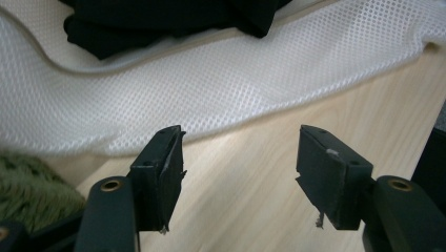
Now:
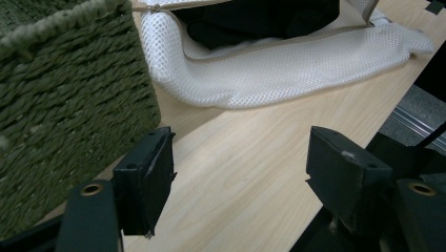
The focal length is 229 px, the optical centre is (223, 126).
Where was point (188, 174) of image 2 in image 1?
out of view
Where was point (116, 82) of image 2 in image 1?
out of view
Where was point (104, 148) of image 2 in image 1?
out of view
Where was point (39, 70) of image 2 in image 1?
out of view
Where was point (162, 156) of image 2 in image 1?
on the gripper
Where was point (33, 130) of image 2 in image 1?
out of view
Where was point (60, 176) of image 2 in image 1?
out of view
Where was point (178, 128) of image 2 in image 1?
hidden
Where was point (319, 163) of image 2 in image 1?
on the gripper
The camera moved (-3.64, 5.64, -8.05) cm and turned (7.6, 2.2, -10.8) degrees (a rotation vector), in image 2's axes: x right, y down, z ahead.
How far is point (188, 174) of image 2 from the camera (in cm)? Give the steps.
In image 1: out of view, so can't triangulate
Depth ≈ 18.9 cm
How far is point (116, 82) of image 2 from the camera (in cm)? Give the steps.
In image 1: out of view, so can't triangulate
Depth ≈ 14.0 cm
